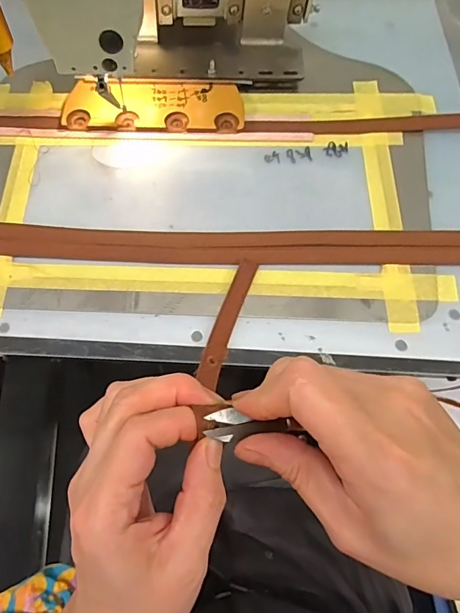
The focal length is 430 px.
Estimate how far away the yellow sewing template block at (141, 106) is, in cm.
43.7
